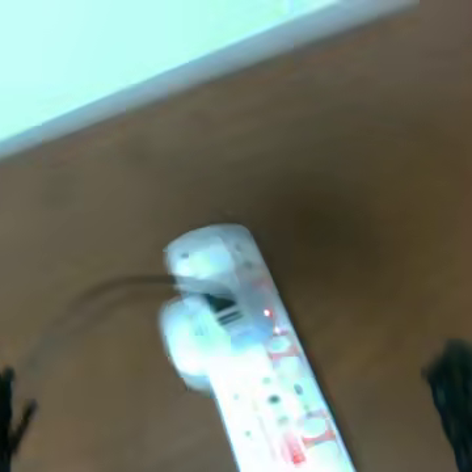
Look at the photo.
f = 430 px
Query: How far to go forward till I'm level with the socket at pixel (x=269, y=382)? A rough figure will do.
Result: 6 inches
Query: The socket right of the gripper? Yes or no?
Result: yes
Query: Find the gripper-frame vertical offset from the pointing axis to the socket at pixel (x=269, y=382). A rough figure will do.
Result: 5 inches down
